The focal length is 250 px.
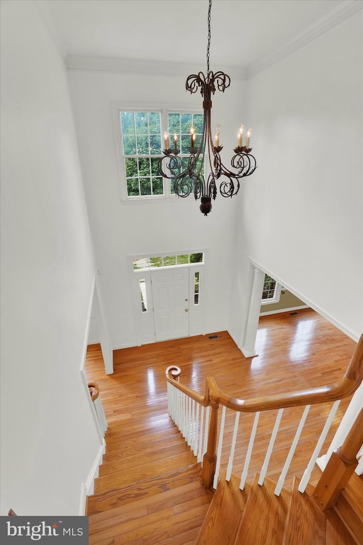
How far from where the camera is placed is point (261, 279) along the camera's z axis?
15.3ft

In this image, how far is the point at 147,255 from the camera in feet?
15.8

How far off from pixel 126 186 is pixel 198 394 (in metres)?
3.47

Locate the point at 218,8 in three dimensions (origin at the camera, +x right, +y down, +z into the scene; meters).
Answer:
(0.36, -2.58, 2.47)

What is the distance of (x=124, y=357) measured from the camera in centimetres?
533

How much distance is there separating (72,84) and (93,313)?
399cm

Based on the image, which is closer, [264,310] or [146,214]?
[146,214]

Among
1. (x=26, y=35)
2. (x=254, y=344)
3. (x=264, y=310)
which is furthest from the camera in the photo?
(x=264, y=310)

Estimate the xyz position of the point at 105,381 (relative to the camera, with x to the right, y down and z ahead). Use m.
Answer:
(-1.44, 2.05, 4.77)

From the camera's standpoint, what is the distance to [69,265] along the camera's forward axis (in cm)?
255

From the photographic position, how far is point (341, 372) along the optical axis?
481 cm

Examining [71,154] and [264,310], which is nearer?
[71,154]

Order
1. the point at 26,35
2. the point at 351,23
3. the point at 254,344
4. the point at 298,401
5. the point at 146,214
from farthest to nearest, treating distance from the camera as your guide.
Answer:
the point at 254,344
the point at 146,214
the point at 351,23
the point at 26,35
the point at 298,401

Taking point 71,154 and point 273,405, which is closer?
point 273,405

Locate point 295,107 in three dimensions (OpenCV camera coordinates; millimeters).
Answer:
(1395, -2018, 3088)

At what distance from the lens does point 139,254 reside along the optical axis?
4.77 m

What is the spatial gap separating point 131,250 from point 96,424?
2.80m

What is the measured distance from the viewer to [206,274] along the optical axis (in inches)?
209

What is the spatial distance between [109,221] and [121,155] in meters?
1.10

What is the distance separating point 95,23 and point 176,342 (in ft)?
17.3

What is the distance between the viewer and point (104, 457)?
10.1 ft

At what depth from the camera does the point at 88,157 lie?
3.97 m

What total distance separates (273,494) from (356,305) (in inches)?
74.7
